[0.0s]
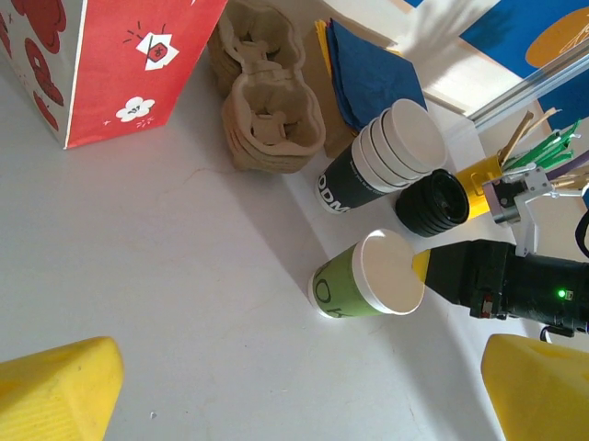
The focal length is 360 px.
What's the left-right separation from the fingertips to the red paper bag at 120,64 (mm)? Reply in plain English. The lateral move that lines the hand up with the red paper bag at 120,64 is 135 millimeters left.
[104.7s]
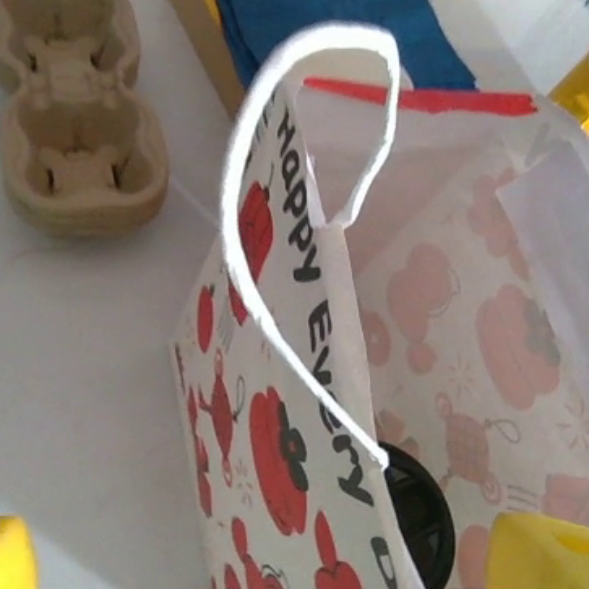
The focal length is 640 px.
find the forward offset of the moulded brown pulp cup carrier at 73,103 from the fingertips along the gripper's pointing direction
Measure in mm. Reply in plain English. Measured along the approach axis, the fingertips are short of the moulded brown pulp cup carrier at 73,103 by 380 millimeters.
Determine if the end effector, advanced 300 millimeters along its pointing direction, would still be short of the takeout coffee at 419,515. Nope.
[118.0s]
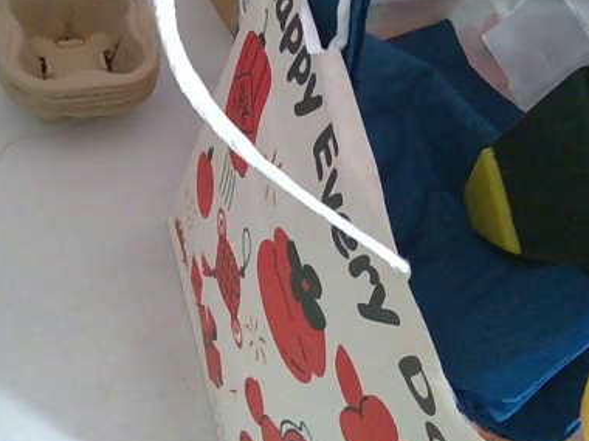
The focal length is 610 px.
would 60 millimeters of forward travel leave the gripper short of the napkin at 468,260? Yep.
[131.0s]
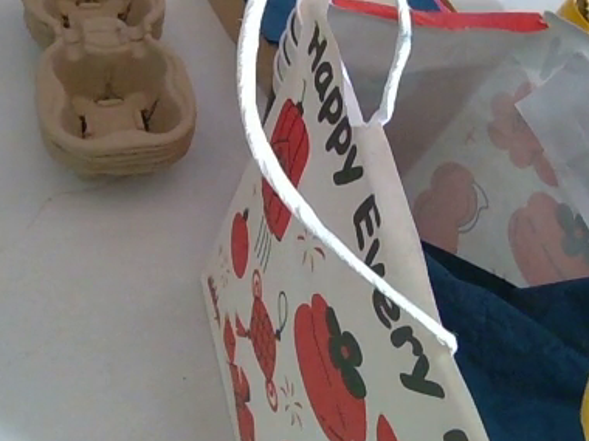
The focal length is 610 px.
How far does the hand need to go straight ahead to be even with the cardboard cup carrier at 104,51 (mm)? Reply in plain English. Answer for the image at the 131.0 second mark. The approach-axis offset between the TCP and the cardboard cup carrier at 104,51 is 364 millimeters.
